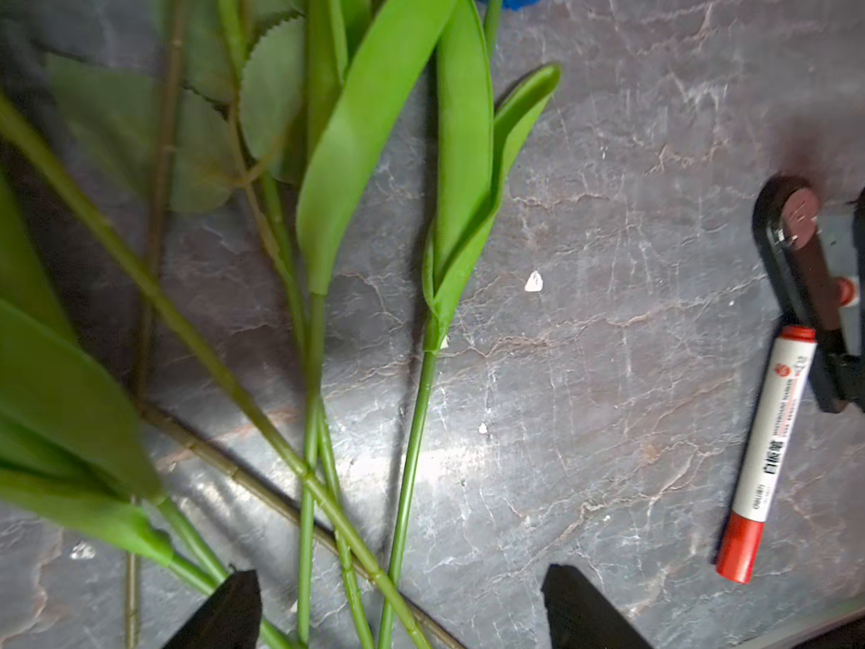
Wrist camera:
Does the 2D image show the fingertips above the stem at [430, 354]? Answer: No.
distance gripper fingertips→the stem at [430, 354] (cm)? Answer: About 7.9 cm from the stem at [430, 354].
